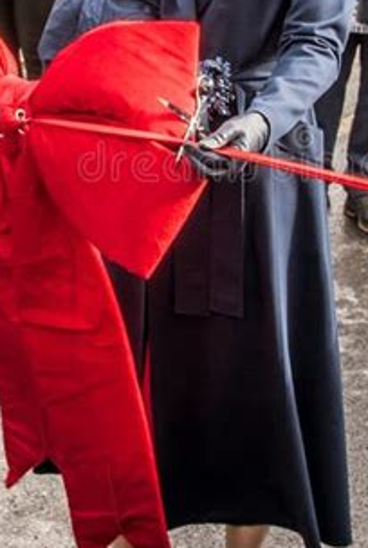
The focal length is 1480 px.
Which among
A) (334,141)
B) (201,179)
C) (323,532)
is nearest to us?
(201,179)

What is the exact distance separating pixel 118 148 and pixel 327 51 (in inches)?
21.9

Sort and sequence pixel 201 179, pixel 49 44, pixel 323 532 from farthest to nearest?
pixel 49 44
pixel 323 532
pixel 201 179

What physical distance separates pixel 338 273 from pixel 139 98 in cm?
314

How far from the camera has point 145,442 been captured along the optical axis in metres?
2.88

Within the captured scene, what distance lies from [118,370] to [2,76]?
593mm

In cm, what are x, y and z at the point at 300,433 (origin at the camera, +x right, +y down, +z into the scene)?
(24, 32, 304)

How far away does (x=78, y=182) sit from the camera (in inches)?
104

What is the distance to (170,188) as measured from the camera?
2.57 meters

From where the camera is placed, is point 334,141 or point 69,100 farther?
point 334,141

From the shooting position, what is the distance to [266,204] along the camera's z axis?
9.57 feet

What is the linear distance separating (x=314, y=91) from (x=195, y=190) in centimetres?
42

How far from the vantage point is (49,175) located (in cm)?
266

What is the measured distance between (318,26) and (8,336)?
0.85 m

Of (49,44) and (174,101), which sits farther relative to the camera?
(49,44)

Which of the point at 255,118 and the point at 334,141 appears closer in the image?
the point at 255,118

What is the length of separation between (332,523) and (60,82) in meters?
1.15

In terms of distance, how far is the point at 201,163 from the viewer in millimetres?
2556

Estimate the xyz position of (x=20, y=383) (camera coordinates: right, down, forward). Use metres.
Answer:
(-0.32, 0.21, 2.95)

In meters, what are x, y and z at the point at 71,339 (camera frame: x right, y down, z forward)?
(-0.21, 0.12, 2.81)

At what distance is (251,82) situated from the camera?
9.72ft

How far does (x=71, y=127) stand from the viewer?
261 cm

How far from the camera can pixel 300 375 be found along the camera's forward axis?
3076 millimetres
